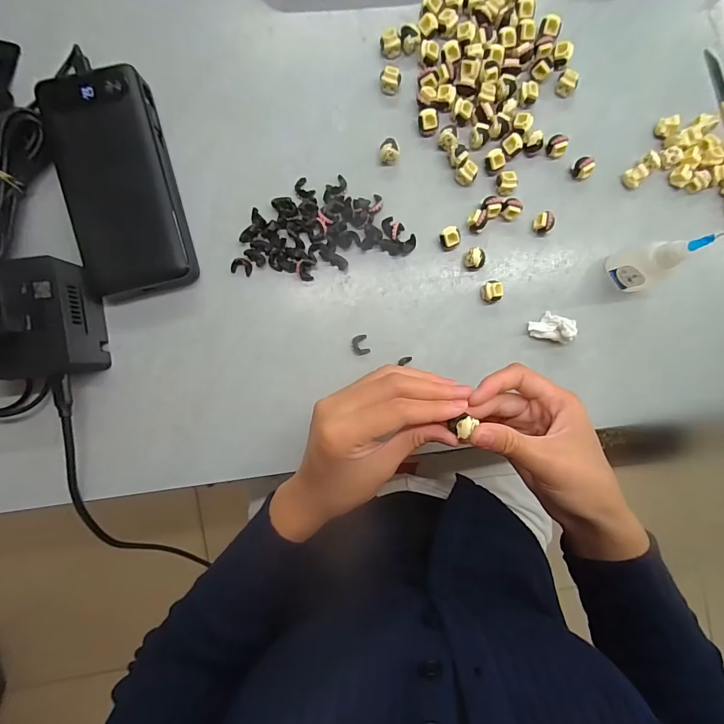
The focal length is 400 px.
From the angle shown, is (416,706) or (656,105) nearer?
(416,706)

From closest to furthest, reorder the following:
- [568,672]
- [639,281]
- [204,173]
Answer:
[568,672], [639,281], [204,173]

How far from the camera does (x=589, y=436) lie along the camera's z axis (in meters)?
0.25

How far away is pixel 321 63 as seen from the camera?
32.5cm

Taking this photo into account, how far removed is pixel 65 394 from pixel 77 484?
2.85 inches

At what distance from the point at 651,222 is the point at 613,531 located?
0.25m

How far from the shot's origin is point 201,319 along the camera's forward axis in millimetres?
327

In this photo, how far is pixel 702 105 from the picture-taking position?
31.4cm

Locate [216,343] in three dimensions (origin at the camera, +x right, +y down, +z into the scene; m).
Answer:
(-0.115, -0.014, 0.328)

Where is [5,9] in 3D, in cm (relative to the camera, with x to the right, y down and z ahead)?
(-26.7, -26.5, 32.9)

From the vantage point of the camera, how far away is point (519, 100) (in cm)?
31.6

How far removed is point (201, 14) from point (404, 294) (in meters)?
0.27

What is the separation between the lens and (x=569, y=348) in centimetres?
31.8

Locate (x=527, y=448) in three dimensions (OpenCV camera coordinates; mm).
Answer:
(104, 54, 238)

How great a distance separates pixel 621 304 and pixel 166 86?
405 mm

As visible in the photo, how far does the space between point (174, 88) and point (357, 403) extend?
294 millimetres

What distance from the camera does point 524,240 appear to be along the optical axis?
321mm

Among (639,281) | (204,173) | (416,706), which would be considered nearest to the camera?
(416,706)

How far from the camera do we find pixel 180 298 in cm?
32.5

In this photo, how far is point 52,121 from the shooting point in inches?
12.07

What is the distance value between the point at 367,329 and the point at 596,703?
272 millimetres

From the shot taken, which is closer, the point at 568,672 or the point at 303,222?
the point at 568,672

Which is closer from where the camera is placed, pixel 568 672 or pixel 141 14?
pixel 568 672
